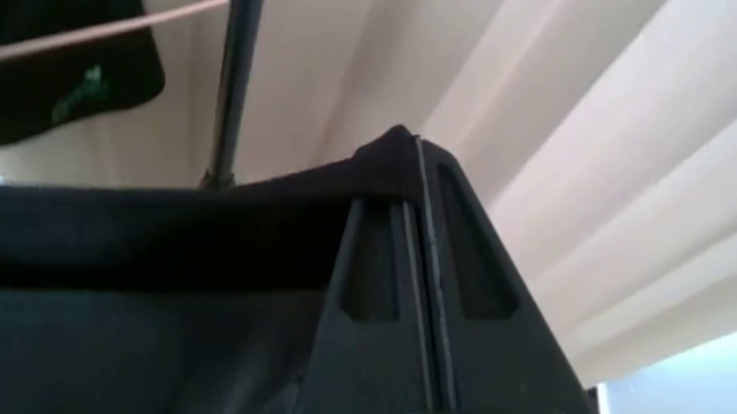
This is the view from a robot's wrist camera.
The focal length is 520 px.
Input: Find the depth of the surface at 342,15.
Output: 633 millimetres
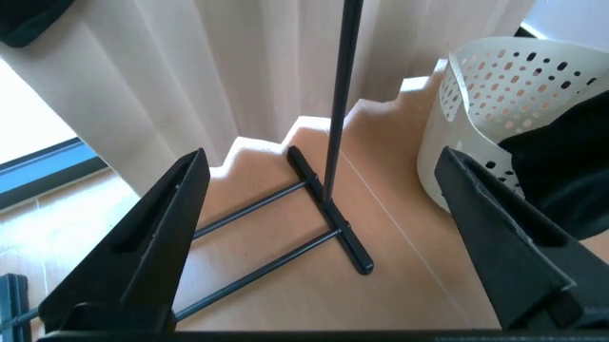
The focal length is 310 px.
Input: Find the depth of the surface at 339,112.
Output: 527 millimetres
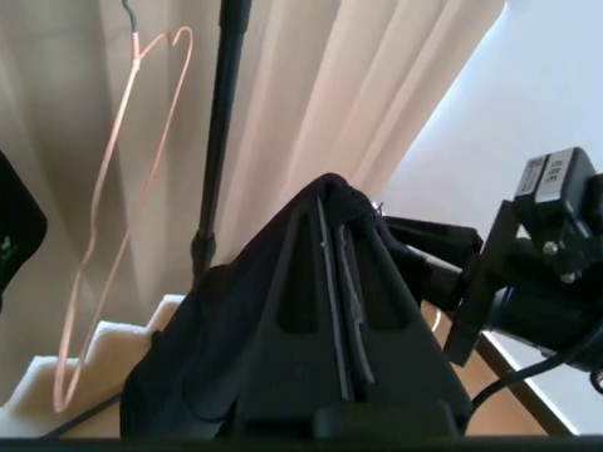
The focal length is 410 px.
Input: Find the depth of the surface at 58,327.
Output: 1081 millimetres
